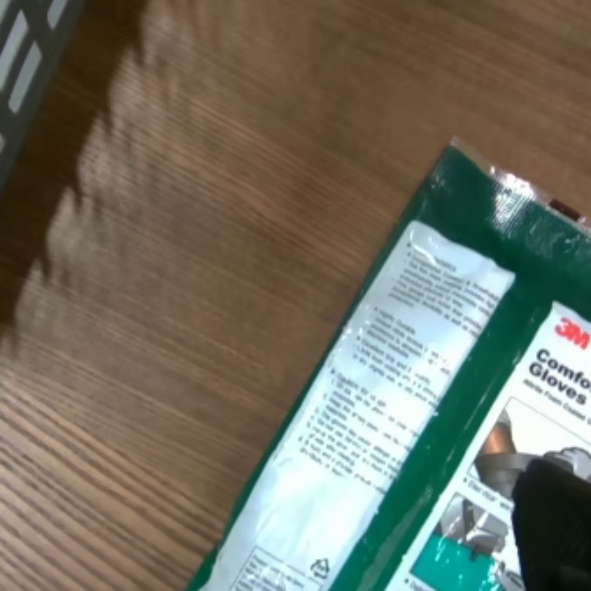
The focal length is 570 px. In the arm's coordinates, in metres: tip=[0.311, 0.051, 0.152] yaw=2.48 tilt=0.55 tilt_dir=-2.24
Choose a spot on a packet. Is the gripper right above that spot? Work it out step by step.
Packet: pixel (497, 363)
Spot straight below the gripper: (220, 401)
Offset right in the image ~ 0.119 m
Offset up in the image ~ 0.018 m
Image right, in the arm's axes = (cos(yaw), sin(yaw)) = (cos(2.48), sin(2.48)) = (-0.789, 0.614)
Image up, in the arm's axes = (-sin(yaw), cos(yaw)) = (-0.614, -0.789)
Move = offset right * image right + offset up * image up = 0.119 * (-0.789, 0.614) + 0.018 * (-0.614, -0.789) = (-0.105, 0.059) m
Goal = tip + move = (0.311, 0.051) + (-0.105, 0.059) = (0.206, 0.110) m
Distance to move = sqrt((-0.105)**2 + 0.059**2) = 0.120 m
Lined up (within 0.02 m)? 0.120 >= 0.02, so no
